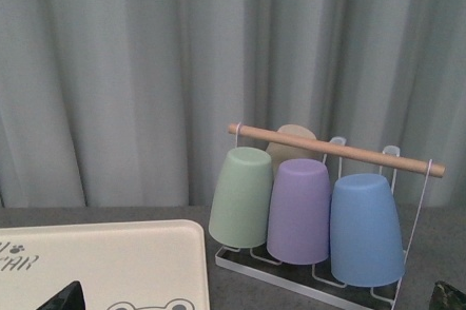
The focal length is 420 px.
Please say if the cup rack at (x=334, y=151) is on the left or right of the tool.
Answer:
Right.
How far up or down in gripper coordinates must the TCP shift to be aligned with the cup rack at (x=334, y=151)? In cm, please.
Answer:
Down: 12.7 centimetres.
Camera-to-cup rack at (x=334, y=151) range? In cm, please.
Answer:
48.7 centimetres.
